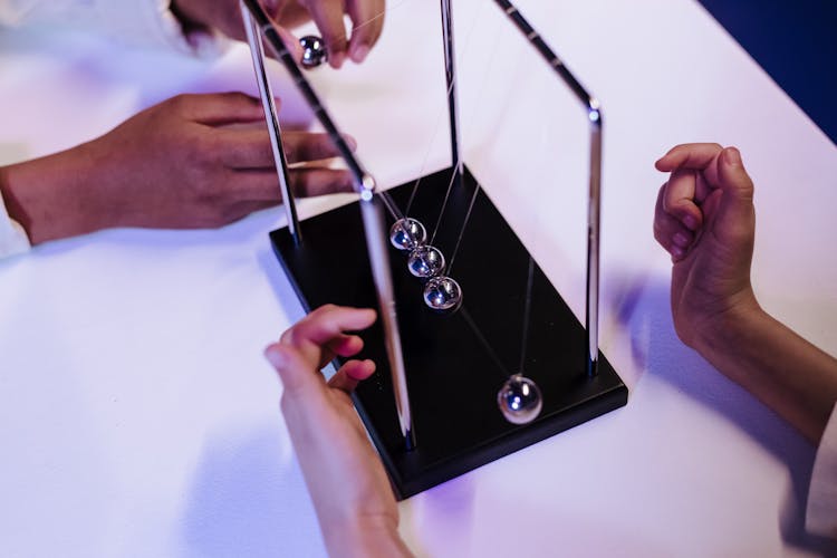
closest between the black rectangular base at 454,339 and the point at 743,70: black rectangular base at 454,339
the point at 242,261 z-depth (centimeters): 77.5
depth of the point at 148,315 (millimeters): 755
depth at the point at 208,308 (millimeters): 756
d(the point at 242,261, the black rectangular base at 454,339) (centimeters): 12.8
